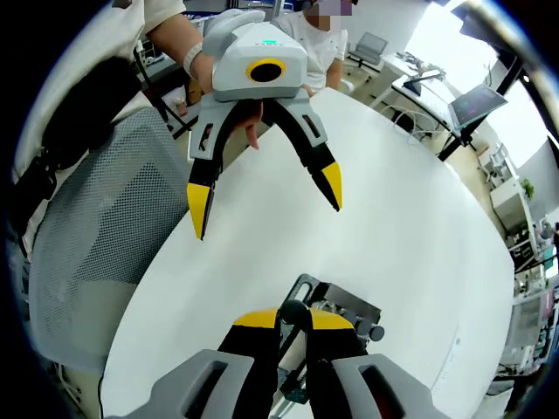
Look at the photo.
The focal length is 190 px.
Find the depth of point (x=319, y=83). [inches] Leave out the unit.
26.6
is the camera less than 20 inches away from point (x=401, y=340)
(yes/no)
yes
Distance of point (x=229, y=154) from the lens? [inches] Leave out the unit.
46.0
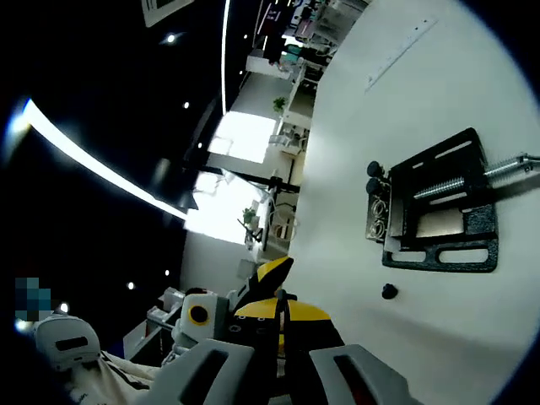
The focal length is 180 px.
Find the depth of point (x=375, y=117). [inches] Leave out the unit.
10.5
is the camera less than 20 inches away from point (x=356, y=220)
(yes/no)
yes
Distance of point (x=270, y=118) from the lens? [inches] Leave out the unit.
161.2
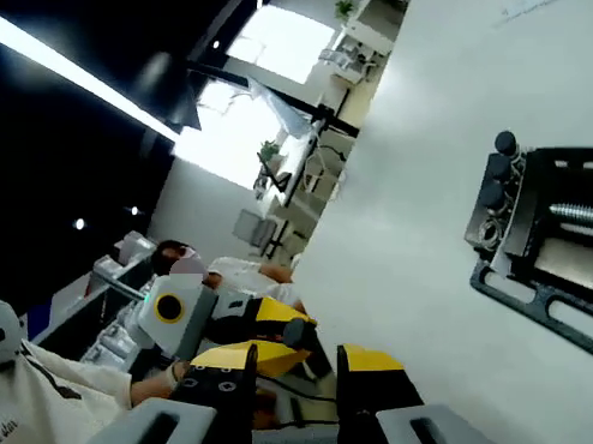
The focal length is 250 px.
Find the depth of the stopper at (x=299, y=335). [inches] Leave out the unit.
5.1
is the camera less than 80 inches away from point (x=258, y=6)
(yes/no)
no
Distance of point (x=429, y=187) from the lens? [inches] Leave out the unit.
12.2
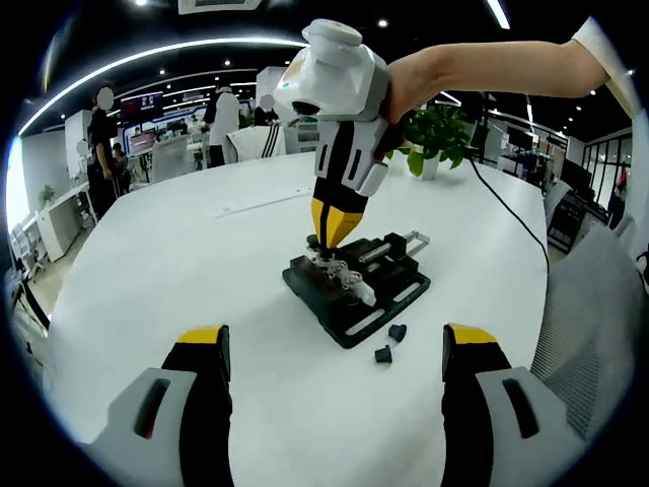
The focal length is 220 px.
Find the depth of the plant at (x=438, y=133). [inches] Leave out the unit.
24.6
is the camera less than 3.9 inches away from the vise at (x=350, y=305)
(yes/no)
no
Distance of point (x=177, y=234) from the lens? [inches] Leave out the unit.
14.4
